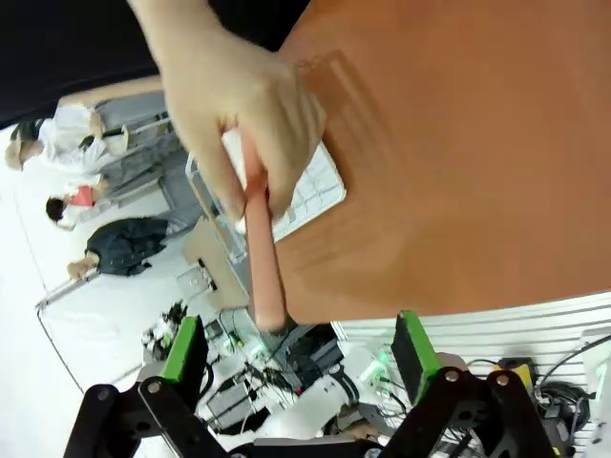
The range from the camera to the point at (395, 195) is 584 millimetres.
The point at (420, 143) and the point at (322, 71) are 236 millimetres apart.
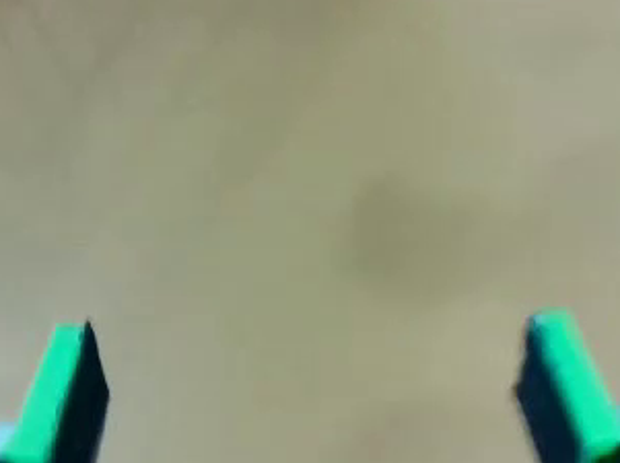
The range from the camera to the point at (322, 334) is 331 millimetres.
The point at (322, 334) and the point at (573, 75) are 168 millimetres apart.
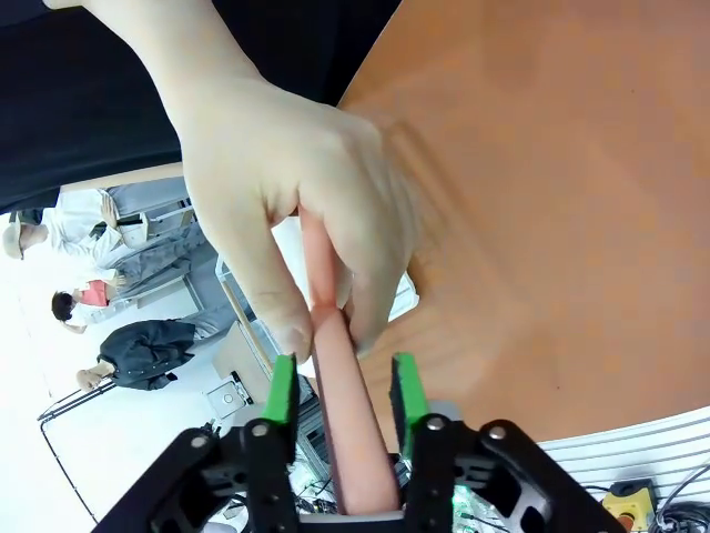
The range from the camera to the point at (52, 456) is 2469 millimetres.
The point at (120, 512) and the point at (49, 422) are 3752 millimetres apart.
